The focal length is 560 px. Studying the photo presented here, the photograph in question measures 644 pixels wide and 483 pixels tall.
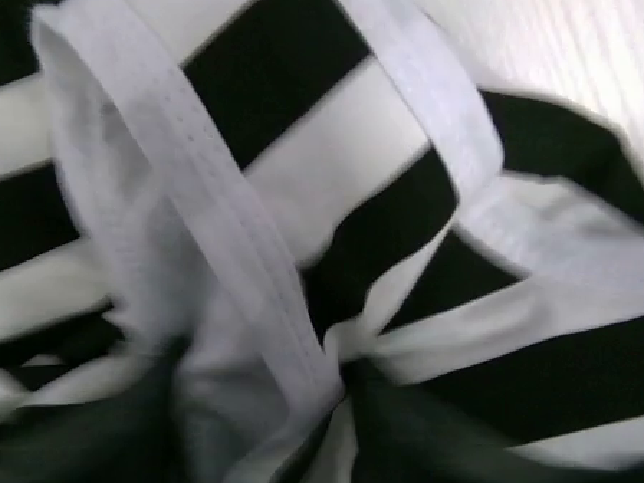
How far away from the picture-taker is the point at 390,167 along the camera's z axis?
0.123m

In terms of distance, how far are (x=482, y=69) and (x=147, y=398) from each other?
11.1 cm

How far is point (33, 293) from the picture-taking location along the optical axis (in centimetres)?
13.8

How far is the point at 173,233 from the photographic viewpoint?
0.418 ft

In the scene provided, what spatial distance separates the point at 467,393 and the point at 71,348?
10.6 cm

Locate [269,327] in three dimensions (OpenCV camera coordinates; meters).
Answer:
(-0.011, 0.018, 0.118)

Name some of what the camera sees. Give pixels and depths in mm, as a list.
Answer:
- white bound strap [246,283]: 115 mm

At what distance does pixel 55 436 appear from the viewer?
0.082 meters

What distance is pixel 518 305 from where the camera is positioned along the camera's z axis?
14.6 centimetres

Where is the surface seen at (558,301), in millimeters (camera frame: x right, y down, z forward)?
(60, 15, 146)

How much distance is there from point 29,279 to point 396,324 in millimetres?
94

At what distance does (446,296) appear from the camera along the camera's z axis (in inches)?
5.62

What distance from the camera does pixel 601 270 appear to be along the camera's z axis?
14.6 cm

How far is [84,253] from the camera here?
138 millimetres

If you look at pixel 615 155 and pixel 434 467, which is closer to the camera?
pixel 434 467

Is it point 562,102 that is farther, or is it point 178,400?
point 562,102

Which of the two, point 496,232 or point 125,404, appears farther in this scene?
point 496,232

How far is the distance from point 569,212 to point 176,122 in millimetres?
99
